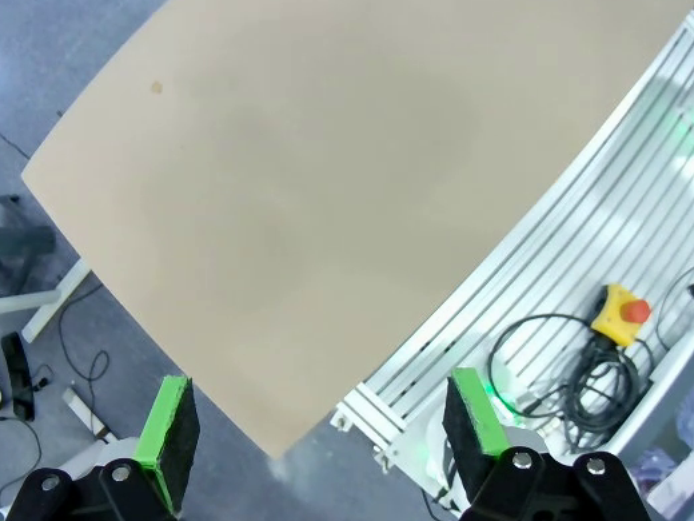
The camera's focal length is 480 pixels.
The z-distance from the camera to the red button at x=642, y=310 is 64.5 cm.
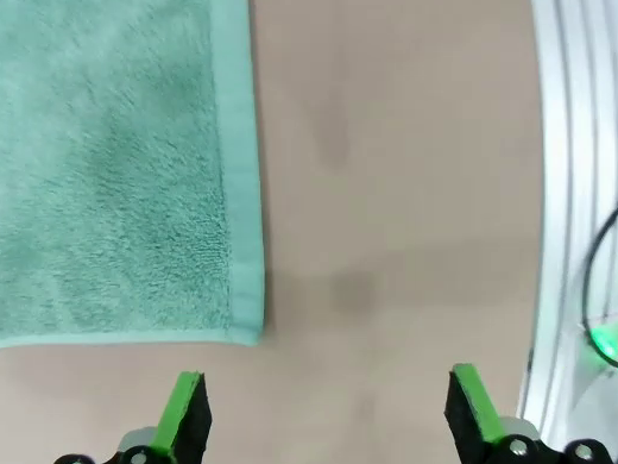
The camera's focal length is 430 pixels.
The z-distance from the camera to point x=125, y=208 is 19.7 cm.
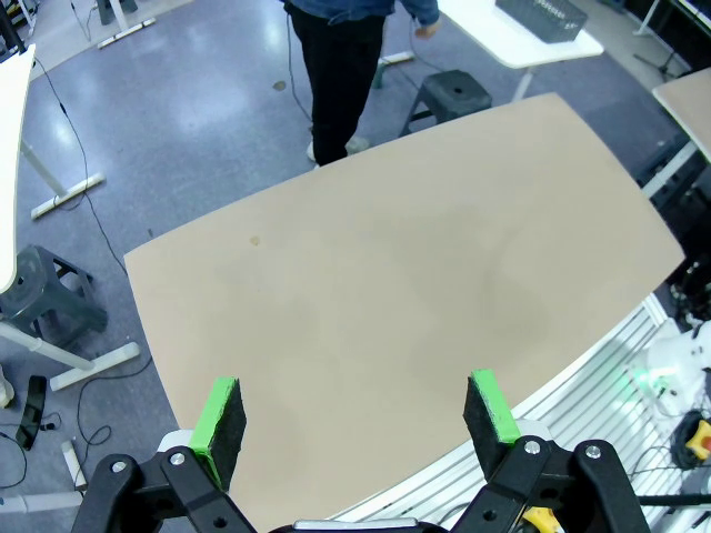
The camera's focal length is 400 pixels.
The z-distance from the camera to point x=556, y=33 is 107.5 cm.
